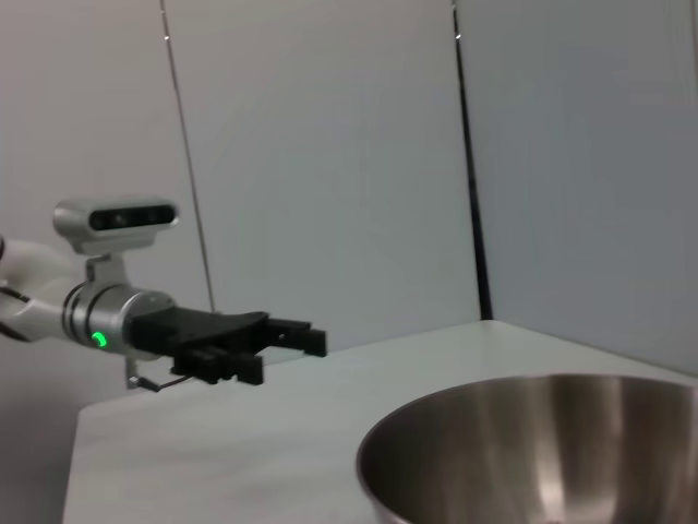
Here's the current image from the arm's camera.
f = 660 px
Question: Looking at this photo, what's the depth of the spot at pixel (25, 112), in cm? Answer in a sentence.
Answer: The distance between the lens and the spot at pixel (25, 112) is 78.7 centimeters.

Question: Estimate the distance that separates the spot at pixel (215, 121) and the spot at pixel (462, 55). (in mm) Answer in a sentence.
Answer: The direct distance between the spot at pixel (215, 121) and the spot at pixel (462, 55) works out to 379 millimeters.

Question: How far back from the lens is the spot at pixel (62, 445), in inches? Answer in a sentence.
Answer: From the lens, the spot at pixel (62, 445) is about 33.0 inches away.

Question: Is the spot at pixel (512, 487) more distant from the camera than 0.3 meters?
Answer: Yes.

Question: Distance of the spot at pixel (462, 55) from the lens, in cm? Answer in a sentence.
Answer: The depth of the spot at pixel (462, 55) is 97.6 centimeters.

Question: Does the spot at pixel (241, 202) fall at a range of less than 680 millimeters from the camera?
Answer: No.

